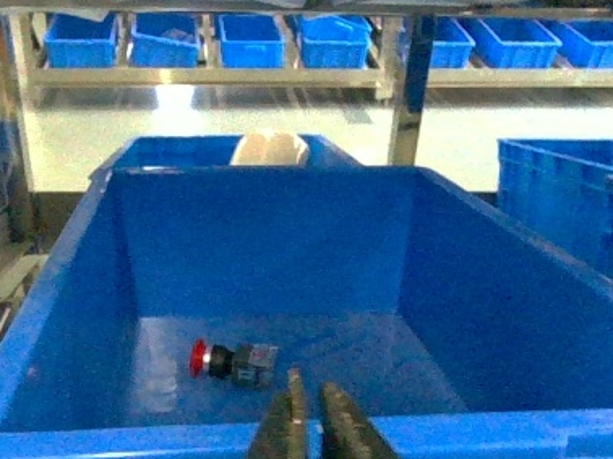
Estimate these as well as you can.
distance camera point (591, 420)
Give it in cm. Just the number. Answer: 27.1
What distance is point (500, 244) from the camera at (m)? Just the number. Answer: 0.537
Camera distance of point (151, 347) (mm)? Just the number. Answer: 661
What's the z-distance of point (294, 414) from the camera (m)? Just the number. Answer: 0.095
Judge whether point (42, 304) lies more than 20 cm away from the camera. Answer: yes
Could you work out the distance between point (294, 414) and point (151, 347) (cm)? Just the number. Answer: 59.6
